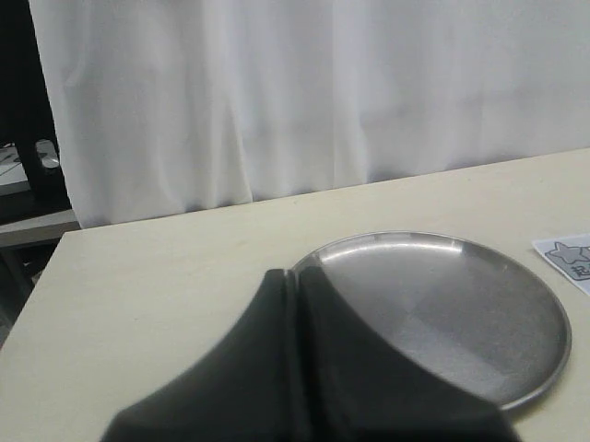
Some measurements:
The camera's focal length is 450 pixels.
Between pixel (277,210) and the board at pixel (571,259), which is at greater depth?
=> Pixel (277,210) sits farther back.
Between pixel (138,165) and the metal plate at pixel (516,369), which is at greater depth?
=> Pixel (138,165) sits farther back.
